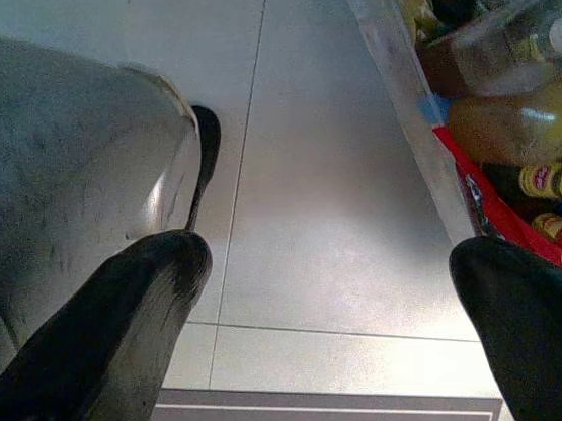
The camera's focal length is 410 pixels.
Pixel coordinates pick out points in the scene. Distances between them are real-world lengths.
the spot at pixel (x=103, y=31) to the spot at pixel (x=336, y=379) straight line:
24.9 inches
the spot at pixel (x=9, y=346) vs the spot at pixel (x=103, y=31) closest:
The spot at pixel (x=9, y=346)
the spot at pixel (x=378, y=298) depth from viewpoint:
26.3 inches
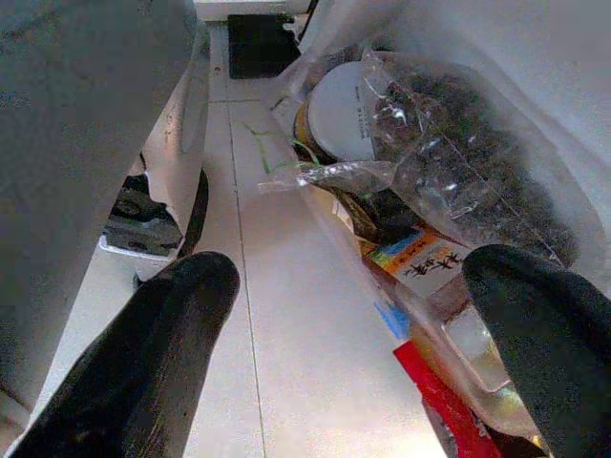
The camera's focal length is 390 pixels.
the spot at pixel (x=282, y=364) to the spot at pixel (x=258, y=444) straight line:
4.5 inches
the spot at pixel (x=584, y=371) vs the spot at pixel (x=242, y=426) closest:
The spot at pixel (x=584, y=371)
the spot at pixel (x=365, y=418) depth from viewpoint:
21.8 inches
